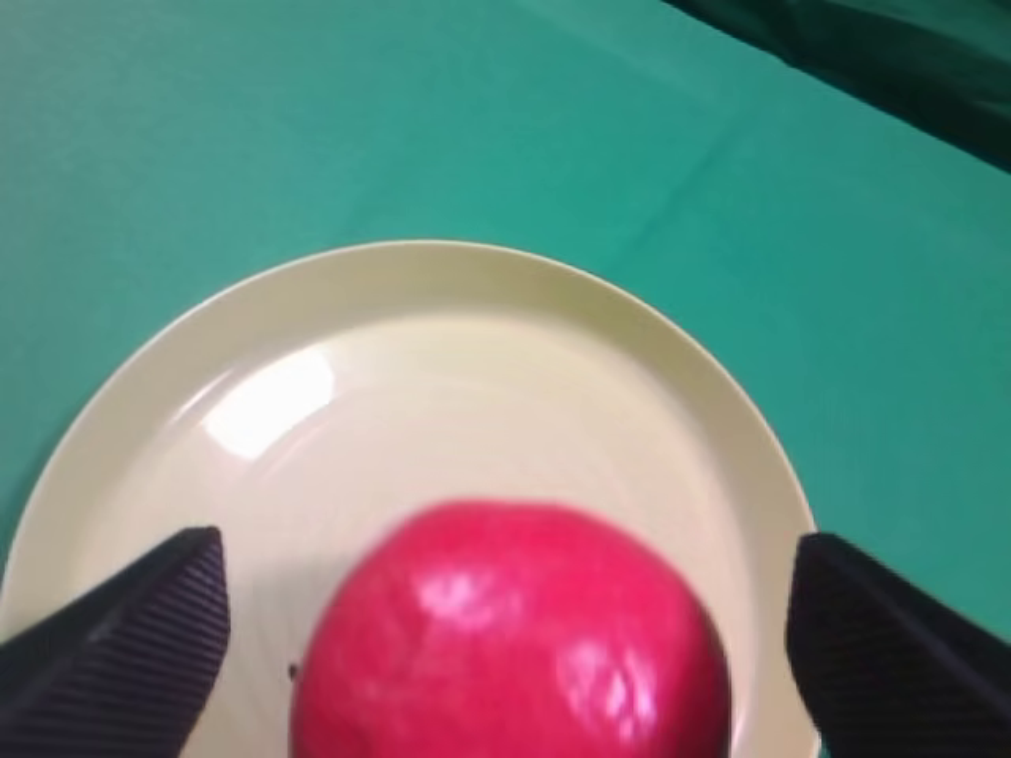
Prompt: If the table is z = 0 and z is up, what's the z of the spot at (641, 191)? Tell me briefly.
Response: It's 0.0 centimetres up.

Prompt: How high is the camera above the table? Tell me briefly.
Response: The camera is at 19.6 centimetres.

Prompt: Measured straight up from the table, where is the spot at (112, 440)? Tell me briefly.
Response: Its height is 1.5 centimetres.

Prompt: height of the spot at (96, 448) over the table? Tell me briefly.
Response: Its height is 1.7 centimetres.

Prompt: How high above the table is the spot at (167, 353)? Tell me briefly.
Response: It's 1.8 centimetres up.

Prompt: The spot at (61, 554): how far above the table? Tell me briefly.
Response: Its height is 1.6 centimetres.

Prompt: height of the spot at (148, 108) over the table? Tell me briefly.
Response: Its height is 0.0 centimetres.

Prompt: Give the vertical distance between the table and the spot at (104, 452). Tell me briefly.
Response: Its height is 1.5 centimetres.

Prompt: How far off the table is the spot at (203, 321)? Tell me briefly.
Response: It's 1.8 centimetres up.

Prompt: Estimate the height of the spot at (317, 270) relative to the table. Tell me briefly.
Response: It's 1.8 centimetres up.

